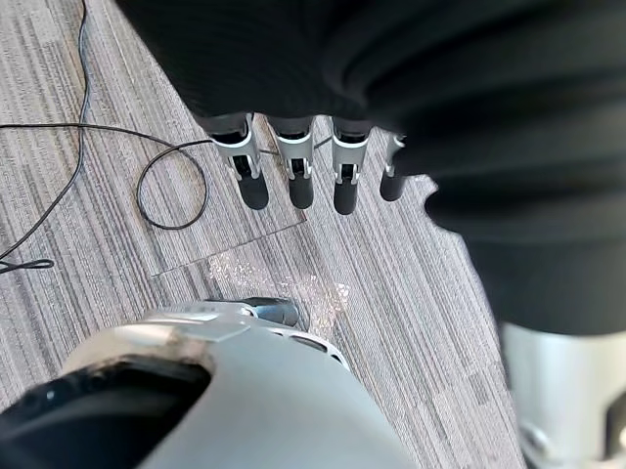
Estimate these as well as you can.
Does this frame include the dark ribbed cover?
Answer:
yes
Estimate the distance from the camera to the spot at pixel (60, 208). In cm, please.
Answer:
about 53.4 centimetres
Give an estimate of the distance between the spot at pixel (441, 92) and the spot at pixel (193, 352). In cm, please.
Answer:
about 14.9 centimetres
